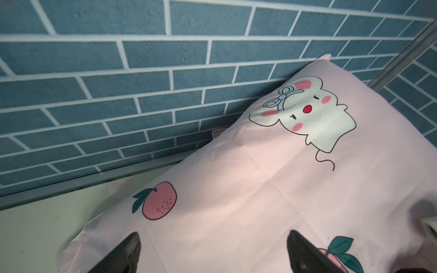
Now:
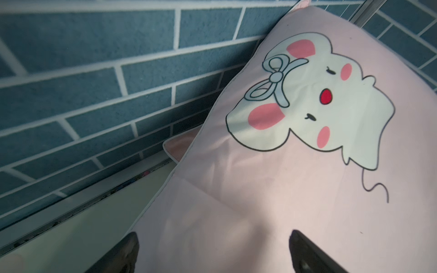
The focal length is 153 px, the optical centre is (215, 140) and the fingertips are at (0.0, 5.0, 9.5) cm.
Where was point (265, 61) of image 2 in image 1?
[280, 89]
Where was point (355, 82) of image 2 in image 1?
[330, 105]
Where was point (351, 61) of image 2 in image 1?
[331, 95]
